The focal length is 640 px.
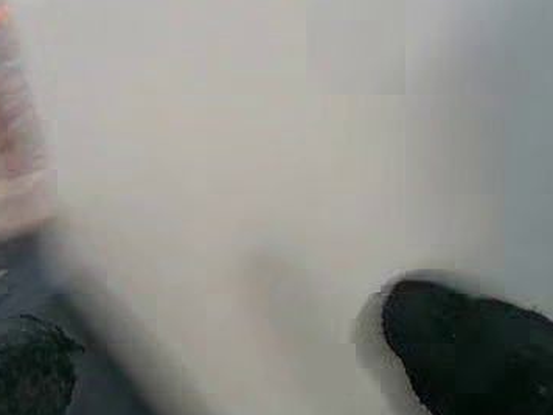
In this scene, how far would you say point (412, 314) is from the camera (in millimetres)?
96

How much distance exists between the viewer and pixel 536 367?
0.069 metres

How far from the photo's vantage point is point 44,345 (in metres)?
0.088

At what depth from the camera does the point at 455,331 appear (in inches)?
3.32

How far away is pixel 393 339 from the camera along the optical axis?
0.101m

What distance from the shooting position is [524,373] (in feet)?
0.230

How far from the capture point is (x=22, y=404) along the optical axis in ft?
0.252

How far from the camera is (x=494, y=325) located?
0.079 m

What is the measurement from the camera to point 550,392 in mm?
67
